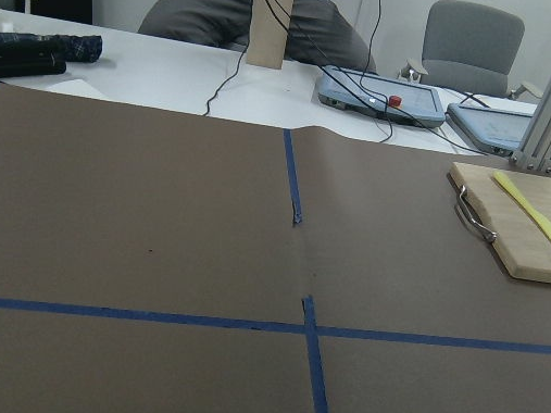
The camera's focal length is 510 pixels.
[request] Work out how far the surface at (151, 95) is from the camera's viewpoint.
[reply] About 1.032 m.
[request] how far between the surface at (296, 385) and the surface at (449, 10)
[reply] About 2.119 m.
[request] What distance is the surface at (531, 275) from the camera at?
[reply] About 0.524 m.
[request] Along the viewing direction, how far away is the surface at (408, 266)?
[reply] About 0.515 m.
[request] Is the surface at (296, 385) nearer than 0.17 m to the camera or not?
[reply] Nope.
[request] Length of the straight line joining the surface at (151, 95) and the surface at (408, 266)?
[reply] About 0.704 m.
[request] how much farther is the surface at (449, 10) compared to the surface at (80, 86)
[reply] About 1.185 m.
